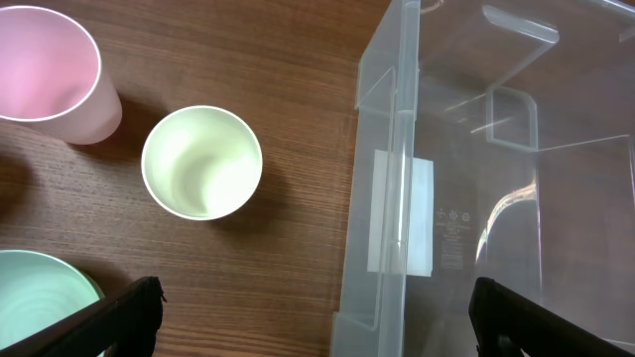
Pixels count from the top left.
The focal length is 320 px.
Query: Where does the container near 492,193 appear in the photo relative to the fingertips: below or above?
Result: Above.
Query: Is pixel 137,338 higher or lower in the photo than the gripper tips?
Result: Lower.
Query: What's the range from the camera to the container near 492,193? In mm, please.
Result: 365 mm.
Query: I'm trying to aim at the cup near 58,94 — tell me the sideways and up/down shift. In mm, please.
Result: Left: 218 mm; up: 18 mm.
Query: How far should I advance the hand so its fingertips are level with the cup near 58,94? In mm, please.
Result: 201 mm.
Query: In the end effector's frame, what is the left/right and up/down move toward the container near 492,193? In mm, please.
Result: Right: 200 mm; down: 104 mm.
